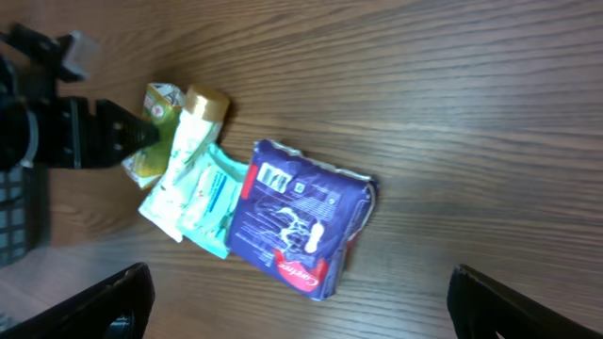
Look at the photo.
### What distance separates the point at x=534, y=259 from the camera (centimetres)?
Approximately 26.4 cm.

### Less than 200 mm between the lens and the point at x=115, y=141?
no

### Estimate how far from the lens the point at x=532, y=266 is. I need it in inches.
Roughly 10.4 in.

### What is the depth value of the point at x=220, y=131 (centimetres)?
It's 39.0 cm away.

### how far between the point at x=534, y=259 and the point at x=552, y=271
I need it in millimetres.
Around 16 mm.

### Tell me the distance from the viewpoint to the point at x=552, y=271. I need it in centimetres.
I'd say 26.0 cm.

